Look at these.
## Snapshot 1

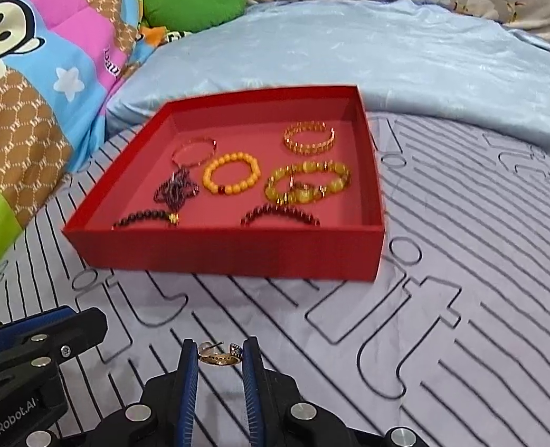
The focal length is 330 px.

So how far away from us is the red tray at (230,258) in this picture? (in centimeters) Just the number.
21.5

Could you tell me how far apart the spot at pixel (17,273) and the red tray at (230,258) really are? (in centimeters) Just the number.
24.8

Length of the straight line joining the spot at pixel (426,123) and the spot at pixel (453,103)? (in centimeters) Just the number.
5.3

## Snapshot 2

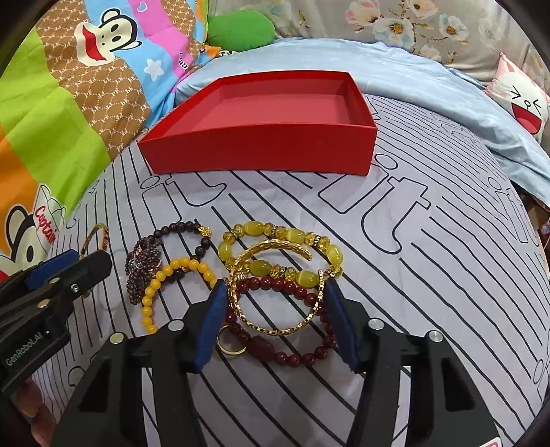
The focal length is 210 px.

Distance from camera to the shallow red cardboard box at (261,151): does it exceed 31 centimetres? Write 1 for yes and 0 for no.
0

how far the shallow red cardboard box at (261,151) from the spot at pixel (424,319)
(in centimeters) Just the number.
18.2

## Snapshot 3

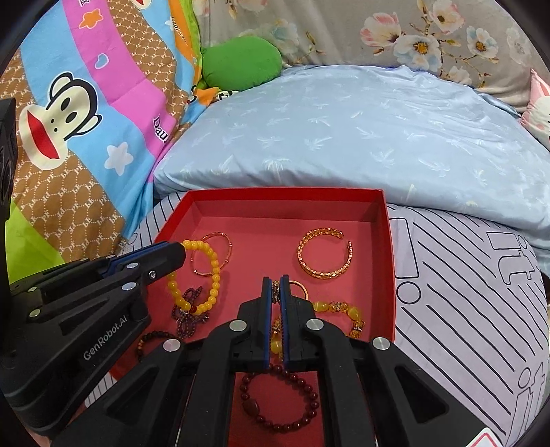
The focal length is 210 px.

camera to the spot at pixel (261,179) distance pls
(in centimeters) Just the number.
28.8

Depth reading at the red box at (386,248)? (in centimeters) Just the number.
16.0

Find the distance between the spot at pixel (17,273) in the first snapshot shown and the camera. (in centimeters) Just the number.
26.6

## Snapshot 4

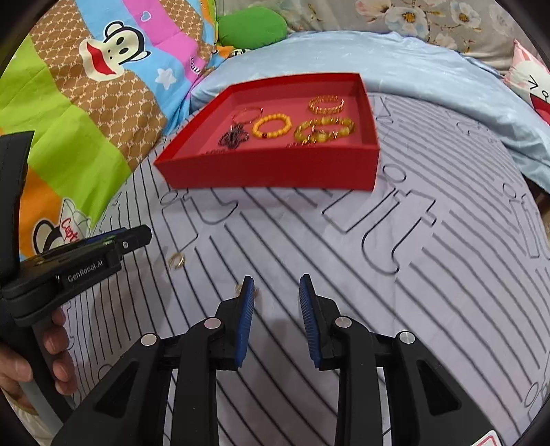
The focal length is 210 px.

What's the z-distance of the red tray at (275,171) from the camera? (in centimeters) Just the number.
18.8

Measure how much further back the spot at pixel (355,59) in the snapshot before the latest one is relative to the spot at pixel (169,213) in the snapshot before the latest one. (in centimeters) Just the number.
31.4

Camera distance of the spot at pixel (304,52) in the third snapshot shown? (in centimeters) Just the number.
68.0

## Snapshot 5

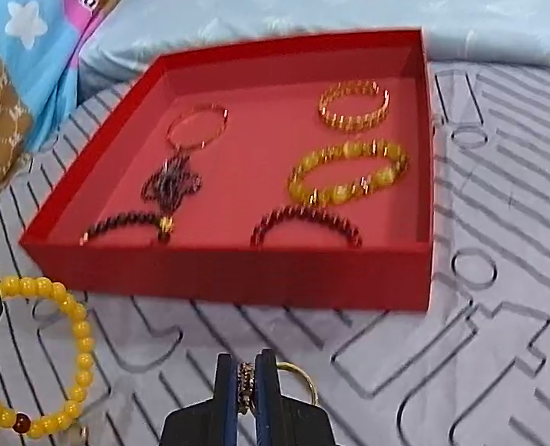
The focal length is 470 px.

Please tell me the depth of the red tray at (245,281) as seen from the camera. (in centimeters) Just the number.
23.8

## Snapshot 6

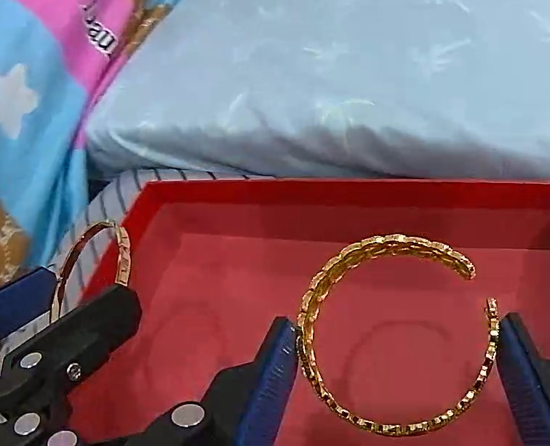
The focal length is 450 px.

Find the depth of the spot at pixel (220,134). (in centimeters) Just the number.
30.5

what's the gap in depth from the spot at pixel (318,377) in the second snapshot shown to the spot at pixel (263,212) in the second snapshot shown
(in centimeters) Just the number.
7.1

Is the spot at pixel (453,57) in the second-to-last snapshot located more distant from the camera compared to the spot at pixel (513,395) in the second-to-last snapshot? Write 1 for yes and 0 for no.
1

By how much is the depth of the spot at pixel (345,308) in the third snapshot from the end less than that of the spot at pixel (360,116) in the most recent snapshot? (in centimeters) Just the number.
11.9

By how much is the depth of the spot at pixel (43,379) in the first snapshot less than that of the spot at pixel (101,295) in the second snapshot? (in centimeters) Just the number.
6.8

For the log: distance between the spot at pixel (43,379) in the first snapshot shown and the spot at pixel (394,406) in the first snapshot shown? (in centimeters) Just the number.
16.8

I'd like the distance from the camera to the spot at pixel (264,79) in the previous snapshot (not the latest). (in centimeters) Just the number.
41.6

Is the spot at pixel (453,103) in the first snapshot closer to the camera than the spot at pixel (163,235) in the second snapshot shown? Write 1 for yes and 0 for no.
0

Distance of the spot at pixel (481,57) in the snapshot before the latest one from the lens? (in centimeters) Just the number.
37.7

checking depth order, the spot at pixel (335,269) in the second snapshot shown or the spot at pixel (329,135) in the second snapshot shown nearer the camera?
spot at pixel (335,269) in the second snapshot shown

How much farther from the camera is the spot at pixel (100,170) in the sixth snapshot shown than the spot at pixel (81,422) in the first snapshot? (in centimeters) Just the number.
25.9

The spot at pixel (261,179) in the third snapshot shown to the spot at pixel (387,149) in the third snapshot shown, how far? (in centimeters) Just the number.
19.2

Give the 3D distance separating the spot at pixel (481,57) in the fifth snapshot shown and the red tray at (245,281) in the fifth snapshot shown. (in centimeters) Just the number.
30.1

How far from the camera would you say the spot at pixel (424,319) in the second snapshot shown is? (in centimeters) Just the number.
10.3

